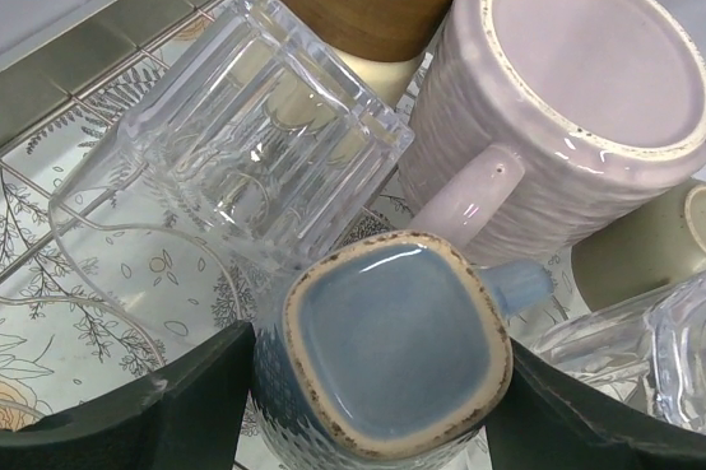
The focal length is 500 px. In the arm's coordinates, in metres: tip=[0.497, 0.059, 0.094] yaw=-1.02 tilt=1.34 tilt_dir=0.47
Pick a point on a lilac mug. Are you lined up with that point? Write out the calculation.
Lilac mug: pixel (563, 112)
Going straight down, the gripper lands at: (359, 335)
Offset right in the image ≈ 0.052 m
Offset up in the image ≈ 0.063 m
Image right, in the arm's axes = (cos(yaw), sin(yaw)) = (cos(-1.02), sin(-1.02)) = (0.523, -0.852)
Image up, in the arm's axes = (-sin(yaw), cos(yaw)) = (0.852, 0.523)
Move = offset right * image right + offset up * image up = 0.052 * (0.523, -0.852) + 0.063 * (0.852, 0.523) = (0.081, -0.011) m
Goal = tip + move = (0.497, 0.059) + (0.081, -0.011) = (0.578, 0.048) m
Distance to move = sqrt(0.081^2 + (-0.011)^2) = 0.082 m
Lined up (within 0.02 m)? 0.082 >= 0.02, so no
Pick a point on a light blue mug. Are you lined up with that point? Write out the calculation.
Light blue mug: pixel (382, 362)
Going straight down, the gripper lands at: (359, 335)
Offset right in the image ≈ -0.009 m (measured parallel to the ground, though from here the point appears right of the landing spot)
Offset up in the image ≈ -0.021 m
Image right, in the arm's axes = (cos(yaw), sin(yaw)) = (cos(-1.02), sin(-1.02)) = (0.523, -0.852)
Image up, in the arm's axes = (-sin(yaw), cos(yaw)) = (0.852, 0.523)
Move = offset right * image right + offset up * image up = -0.009 * (0.523, -0.852) + (-0.021) * (0.852, 0.523) = (-0.023, -0.003) m
Goal = tip + move = (0.497, 0.059) + (-0.023, -0.003) = (0.474, 0.056) m
Distance to move = sqrt((-0.023)^2 + (-0.003)^2) = 0.023 m
Lined up (within 0.02 m)? 0.023 >= 0.02, so no
